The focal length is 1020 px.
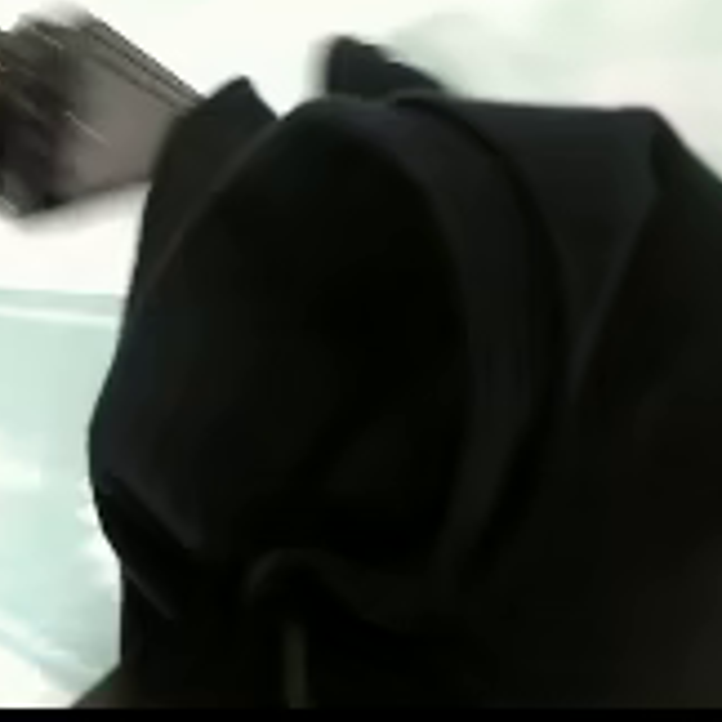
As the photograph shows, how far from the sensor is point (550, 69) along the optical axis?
1.593 feet

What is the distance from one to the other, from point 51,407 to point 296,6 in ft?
1.057

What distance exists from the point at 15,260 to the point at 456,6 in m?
0.417

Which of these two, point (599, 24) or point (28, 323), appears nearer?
point (599, 24)

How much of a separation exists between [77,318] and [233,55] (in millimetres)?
214

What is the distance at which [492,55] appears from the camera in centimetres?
50.7

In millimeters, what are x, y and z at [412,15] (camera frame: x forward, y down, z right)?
(542, -180, 26)

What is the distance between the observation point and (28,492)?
28.18 inches

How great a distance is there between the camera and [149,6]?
702 millimetres

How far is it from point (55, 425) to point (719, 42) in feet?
1.580

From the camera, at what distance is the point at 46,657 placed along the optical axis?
2.205 feet

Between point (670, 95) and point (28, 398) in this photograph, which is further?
point (28, 398)

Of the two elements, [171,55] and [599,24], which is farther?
[171,55]

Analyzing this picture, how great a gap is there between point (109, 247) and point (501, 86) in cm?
31.6

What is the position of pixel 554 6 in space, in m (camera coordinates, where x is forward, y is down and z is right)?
(0.489, -0.164, 0.089)

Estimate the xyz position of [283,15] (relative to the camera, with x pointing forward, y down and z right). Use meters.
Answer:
(0.606, -0.204, -0.046)

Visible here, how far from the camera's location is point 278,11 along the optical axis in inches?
23.98

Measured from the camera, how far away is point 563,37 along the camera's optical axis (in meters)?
0.484

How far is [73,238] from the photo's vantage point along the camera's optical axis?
731 mm

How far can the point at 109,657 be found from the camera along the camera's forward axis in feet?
2.066

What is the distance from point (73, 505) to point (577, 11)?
43.6 centimetres
